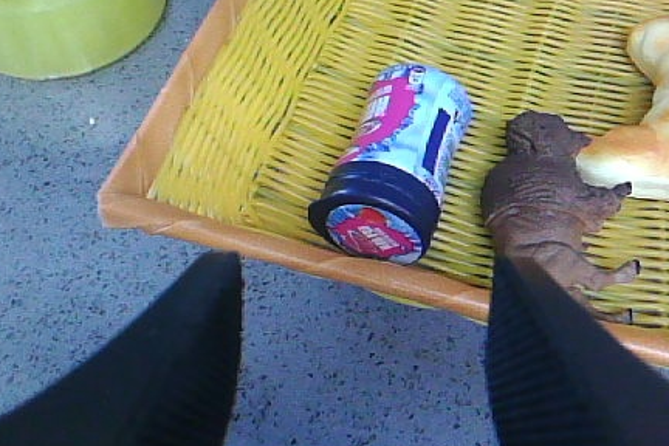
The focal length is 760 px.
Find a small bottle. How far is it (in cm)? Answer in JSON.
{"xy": [377, 211], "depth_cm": 28.6}
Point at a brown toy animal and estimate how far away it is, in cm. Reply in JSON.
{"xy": [538, 205], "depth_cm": 31.3}
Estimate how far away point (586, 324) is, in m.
0.09
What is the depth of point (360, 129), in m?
0.32
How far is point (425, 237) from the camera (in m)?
0.29
